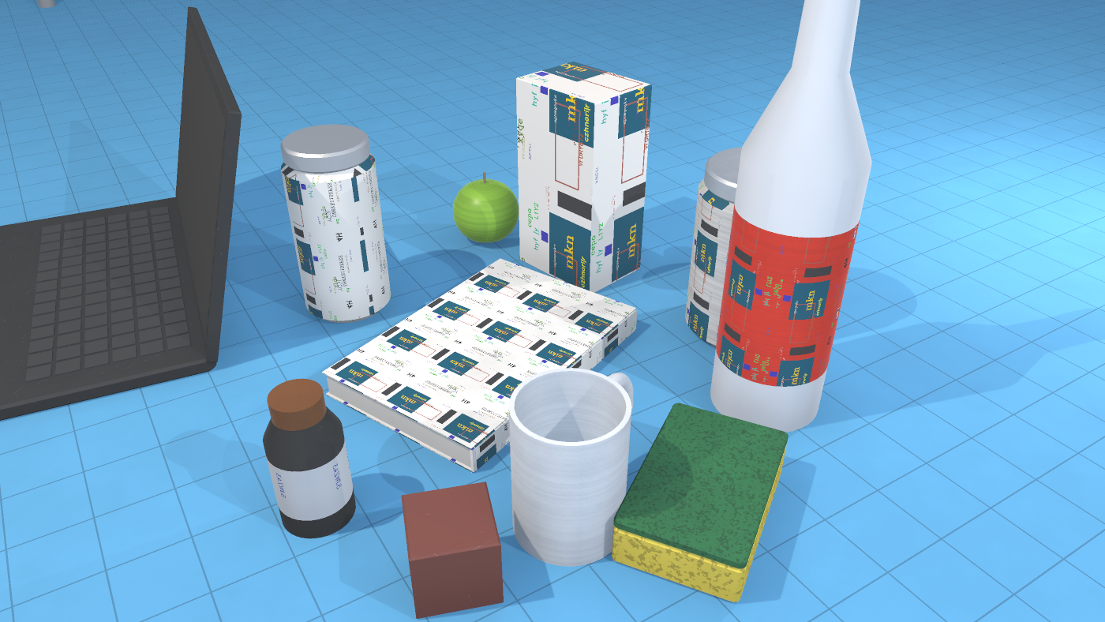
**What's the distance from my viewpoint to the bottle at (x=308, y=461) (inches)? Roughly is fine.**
The bottle at (x=308, y=461) sits 18 inches from the camera.

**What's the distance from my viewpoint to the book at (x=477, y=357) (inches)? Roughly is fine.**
The book at (x=477, y=357) sits 24 inches from the camera.

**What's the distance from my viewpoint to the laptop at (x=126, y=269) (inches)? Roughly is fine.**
The laptop at (x=126, y=269) sits 29 inches from the camera.

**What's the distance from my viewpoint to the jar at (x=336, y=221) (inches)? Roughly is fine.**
The jar at (x=336, y=221) sits 25 inches from the camera.

